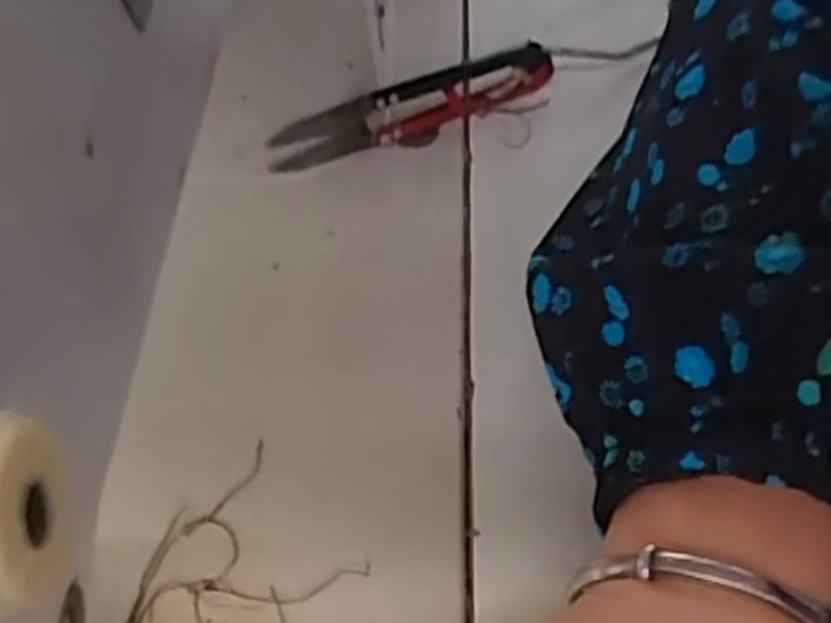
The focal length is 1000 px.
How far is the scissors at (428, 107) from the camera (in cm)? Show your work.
Edge pixels: (270, 161), (554, 71)
Actual size across the line of sight: about 10.6 cm
Size in the image = sqrt((554 - 270)^2 + (161 - 71)^2) = 298 px
Distance from the camera = focal length * actual size / size in the image = 1000 * 10.6 / 298 = 35.6 cm
